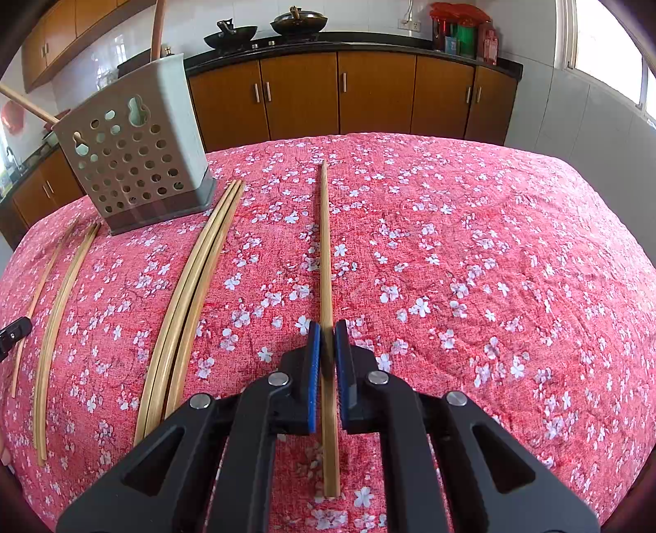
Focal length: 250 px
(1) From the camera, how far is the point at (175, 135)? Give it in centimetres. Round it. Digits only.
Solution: 14
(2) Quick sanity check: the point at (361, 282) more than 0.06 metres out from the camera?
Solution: Yes
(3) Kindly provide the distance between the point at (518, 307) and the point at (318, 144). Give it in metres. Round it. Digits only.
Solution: 0.26
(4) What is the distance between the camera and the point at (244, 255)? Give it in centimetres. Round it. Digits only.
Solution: 16
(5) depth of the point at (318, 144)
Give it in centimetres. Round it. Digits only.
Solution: 27
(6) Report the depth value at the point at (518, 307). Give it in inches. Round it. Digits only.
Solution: 5
